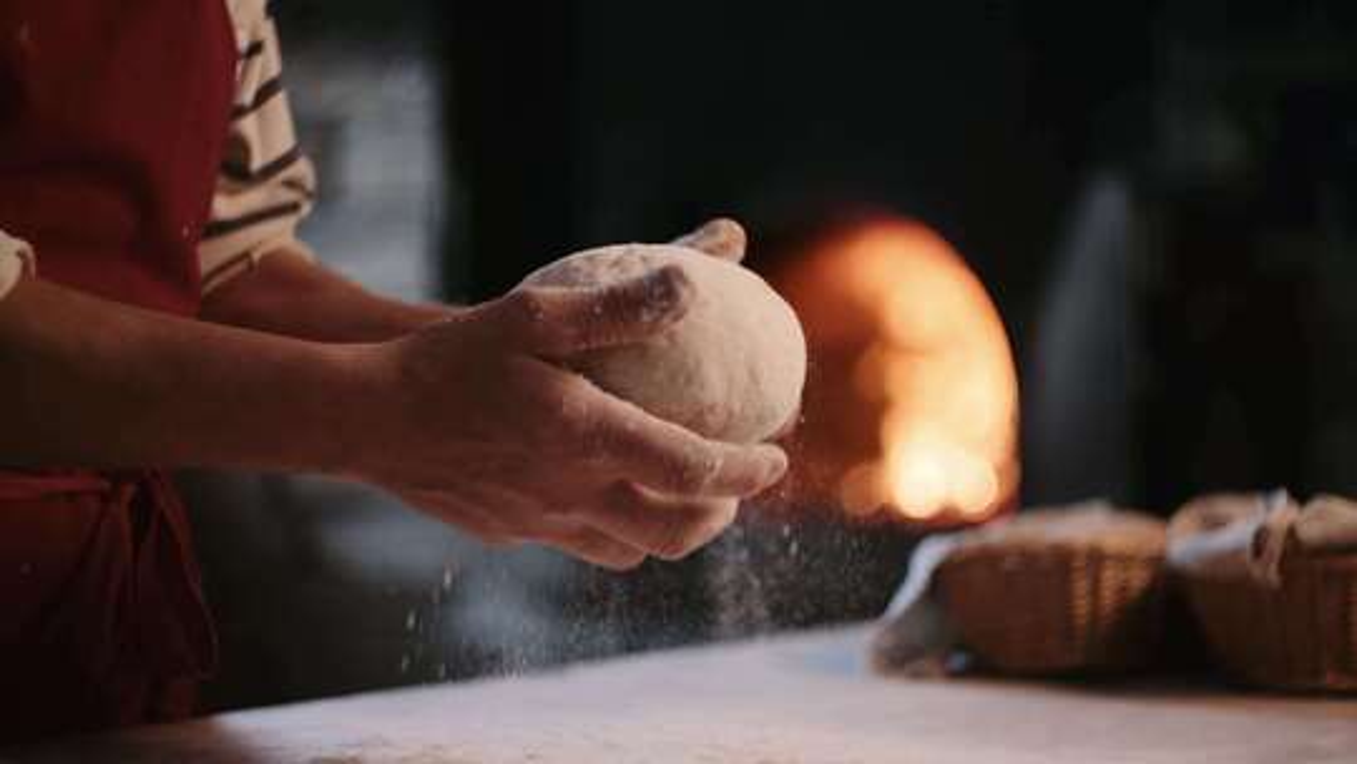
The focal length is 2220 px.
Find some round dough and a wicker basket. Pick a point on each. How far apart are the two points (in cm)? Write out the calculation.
Round dough: at (699, 350), depth ~ 117.2 cm
Wicker basket: at (1056, 604), depth ~ 162.9 cm
Offset across the image ~ 32.1 cm
Depth offset = 162.9 - 117.2 = 45.7 cm
Total distance = sqrt(offset across the image**2 + depth offset**2) = sqrt(32.1**2 + 45.7**2) = 55.8 cm
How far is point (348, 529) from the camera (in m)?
1.971
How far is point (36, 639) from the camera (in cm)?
128.1
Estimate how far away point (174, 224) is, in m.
1.284
